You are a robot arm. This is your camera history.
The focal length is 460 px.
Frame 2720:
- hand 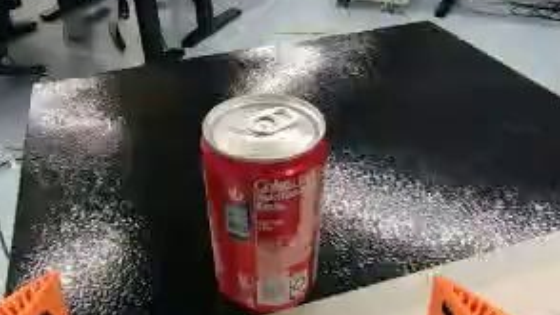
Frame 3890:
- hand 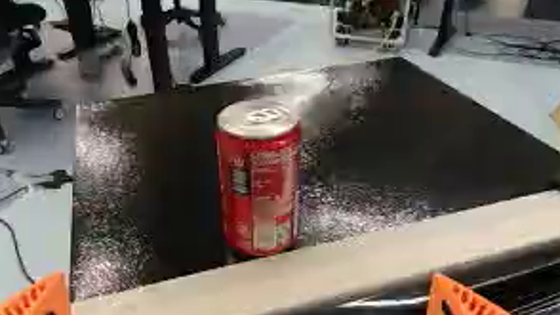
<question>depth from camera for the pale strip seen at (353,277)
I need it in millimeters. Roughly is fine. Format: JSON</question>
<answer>{"result_mm": 322}</answer>
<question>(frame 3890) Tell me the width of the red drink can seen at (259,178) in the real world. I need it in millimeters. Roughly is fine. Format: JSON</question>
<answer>{"result_mm": 53}</answer>
